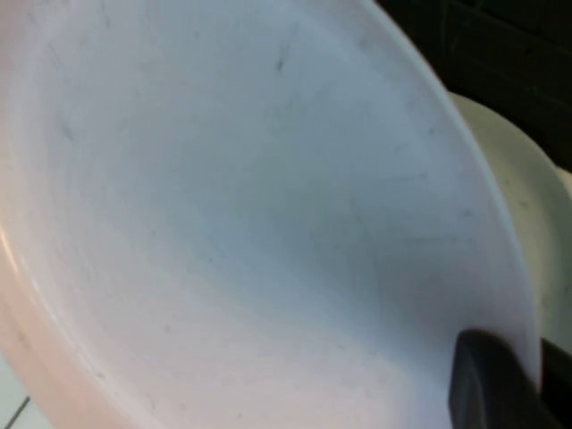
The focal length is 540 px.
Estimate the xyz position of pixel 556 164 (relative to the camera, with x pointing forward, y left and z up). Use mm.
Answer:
(283, -144, 29)

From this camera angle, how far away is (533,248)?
0.885 ft

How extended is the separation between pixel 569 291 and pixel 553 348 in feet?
0.578

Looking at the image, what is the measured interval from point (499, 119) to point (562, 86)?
33mm

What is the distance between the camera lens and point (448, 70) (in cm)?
29.1

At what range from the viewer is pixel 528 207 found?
27.3 cm

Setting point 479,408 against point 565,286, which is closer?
point 479,408

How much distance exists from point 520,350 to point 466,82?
0.712 feet

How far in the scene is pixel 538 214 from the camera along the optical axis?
271 mm

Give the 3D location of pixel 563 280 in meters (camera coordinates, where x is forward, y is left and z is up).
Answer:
(0.260, -0.136, -0.029)

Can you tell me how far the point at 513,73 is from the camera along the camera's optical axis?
278mm

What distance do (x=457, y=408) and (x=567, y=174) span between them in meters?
0.206

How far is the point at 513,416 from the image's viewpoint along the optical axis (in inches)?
3.22

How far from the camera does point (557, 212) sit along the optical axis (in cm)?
26.6

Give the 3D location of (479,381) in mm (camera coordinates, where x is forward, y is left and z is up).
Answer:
(93, -34, -28)

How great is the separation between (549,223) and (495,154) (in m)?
0.043

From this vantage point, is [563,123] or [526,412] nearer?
[526,412]

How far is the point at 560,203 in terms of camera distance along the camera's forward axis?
26.5cm

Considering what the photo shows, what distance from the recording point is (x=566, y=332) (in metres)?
0.257
